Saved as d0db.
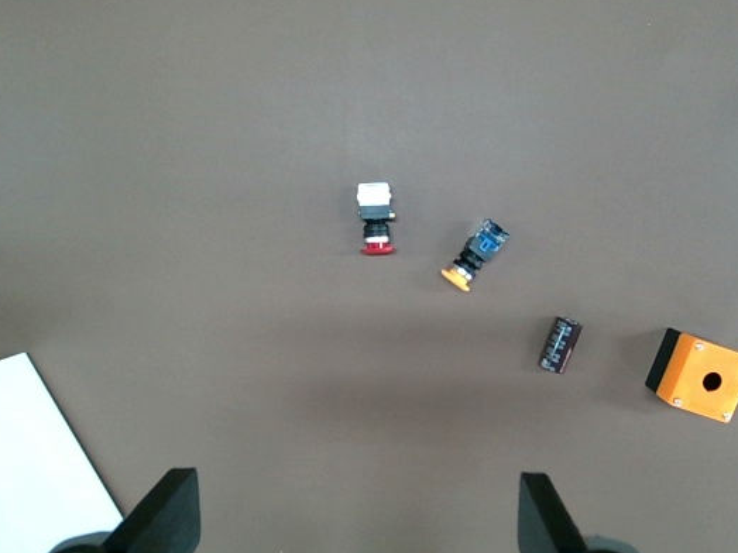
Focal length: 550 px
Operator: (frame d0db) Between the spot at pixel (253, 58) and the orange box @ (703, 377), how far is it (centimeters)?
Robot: 60 centimeters.
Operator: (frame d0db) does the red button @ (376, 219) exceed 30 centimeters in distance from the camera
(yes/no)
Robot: Yes.
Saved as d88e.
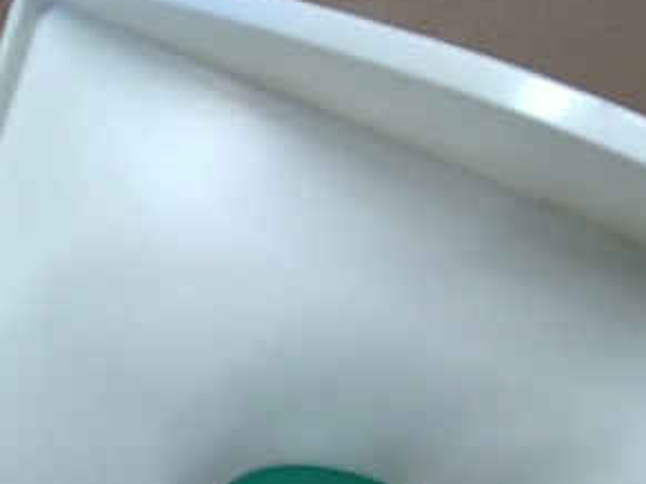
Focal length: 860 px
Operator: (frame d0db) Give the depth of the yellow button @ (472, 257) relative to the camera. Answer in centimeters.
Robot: 60 centimeters.
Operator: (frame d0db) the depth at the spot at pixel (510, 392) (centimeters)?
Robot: 64 centimeters.
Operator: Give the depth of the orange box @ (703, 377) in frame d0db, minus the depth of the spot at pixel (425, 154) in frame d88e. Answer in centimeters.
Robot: 41 centimeters.
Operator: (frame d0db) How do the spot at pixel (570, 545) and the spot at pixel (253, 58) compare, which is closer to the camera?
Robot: The spot at pixel (570, 545).
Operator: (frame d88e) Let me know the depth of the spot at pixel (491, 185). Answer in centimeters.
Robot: 16 centimeters.
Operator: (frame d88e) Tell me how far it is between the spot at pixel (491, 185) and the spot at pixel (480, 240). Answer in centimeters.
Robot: 1 centimeter.
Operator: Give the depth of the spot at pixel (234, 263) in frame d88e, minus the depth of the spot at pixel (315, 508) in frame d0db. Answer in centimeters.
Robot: -52 centimeters.
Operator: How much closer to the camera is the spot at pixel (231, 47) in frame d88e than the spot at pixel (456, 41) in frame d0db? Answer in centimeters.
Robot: 46 centimeters.
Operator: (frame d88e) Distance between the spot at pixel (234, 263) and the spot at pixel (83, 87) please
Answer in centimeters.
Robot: 4 centimeters.
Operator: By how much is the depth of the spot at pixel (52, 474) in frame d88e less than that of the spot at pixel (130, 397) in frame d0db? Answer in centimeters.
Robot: 52 centimeters.
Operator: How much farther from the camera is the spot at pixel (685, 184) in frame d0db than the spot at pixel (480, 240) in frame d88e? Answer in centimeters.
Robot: 44 centimeters.
